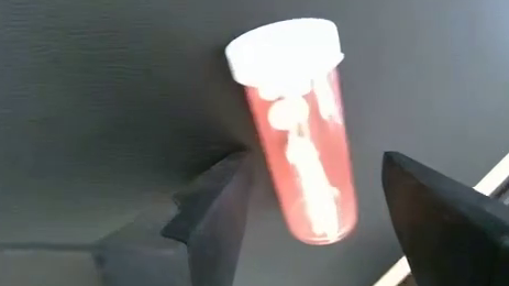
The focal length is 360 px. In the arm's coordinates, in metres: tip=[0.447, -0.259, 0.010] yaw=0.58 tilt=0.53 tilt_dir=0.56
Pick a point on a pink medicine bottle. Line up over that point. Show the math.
Pink medicine bottle: at (299, 158)
Spot straight below the gripper: (310, 169)
Error right in the image ≈ -0.008 m
Error up in the image ≈ 0.009 m
Image right, in the arm's axes = (cos(yaw), sin(yaw)) = (cos(0.58), sin(0.58)) = (0.836, 0.548)
Image up, in the arm's axes = (-sin(yaw), cos(yaw)) = (-0.548, 0.836)
Move = error right × image right + error up × image up = -0.008 × (0.836, 0.548) + 0.009 × (-0.548, 0.836) = (-0.012, 0.003) m
Goal = tip + move = (0.447, -0.259) + (-0.012, 0.003) = (0.435, -0.256) m
Length of the move = √((-0.012)² + 0.003²) = 0.012 m
Lined up already (within 0.02 m)? 0.012 < 0.02, so yes
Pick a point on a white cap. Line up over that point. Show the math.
White cap: at (283, 50)
Spot straight below the gripper: (310, 169)
Error right in the image ≈ -0.012 m
Error up in the image ≈ 0.039 m
Image right, in the arm's axes = (cos(yaw), sin(yaw)) = (cos(0.58), sin(0.58)) = (0.836, 0.548)
Image up, in the arm's axes = (-sin(yaw), cos(yaw)) = (-0.548, 0.836)
Move = error right × image right + error up × image up = -0.012 × (0.836, 0.548) + 0.039 × (-0.548, 0.836) = (-0.031, 0.026) m
Goal = tip + move = (0.447, -0.259) + (-0.031, 0.026) = (0.416, -0.233) m
Length of the move = √((-0.031)² + 0.026²) = 0.040 m
Lined up already (within 0.02 m)? 0.040 ≥ 0.02, so no
